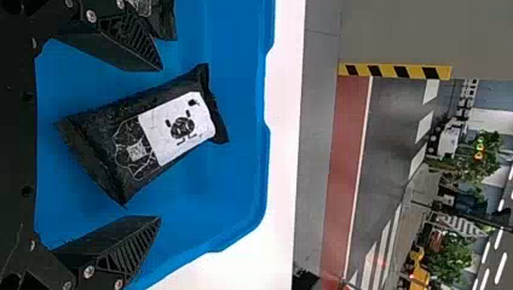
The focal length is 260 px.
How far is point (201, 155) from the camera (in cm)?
31.7
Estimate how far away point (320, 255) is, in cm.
277.7
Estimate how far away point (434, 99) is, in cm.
713.8
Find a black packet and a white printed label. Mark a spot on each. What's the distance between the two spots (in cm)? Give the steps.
Black packet: pixel (151, 117), depth ≈ 22.7 cm
White printed label: pixel (177, 125), depth ≈ 24.4 cm
Offset across the image ≈ 1.8 cm
Depth offset = 24.4 - 22.7 = 1.7 cm
Straight-line distance = sqrt(offset across the image^2 + depth offset^2) = sqrt(1.8^2 + 1.7^2) = 2.5 cm
